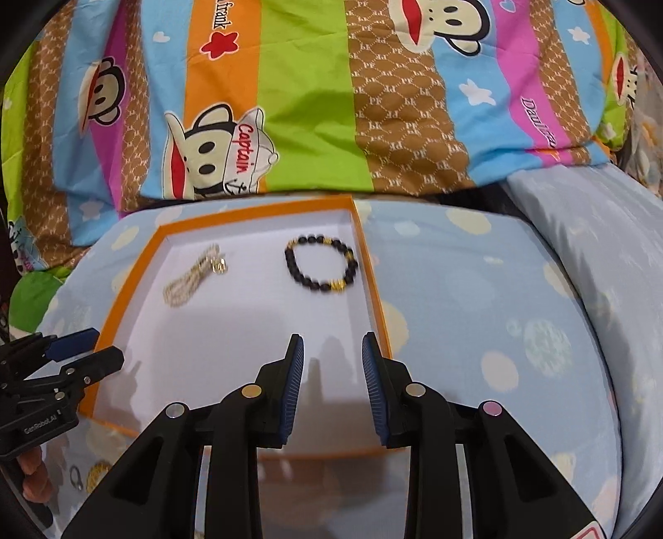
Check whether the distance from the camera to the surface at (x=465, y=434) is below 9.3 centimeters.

Yes

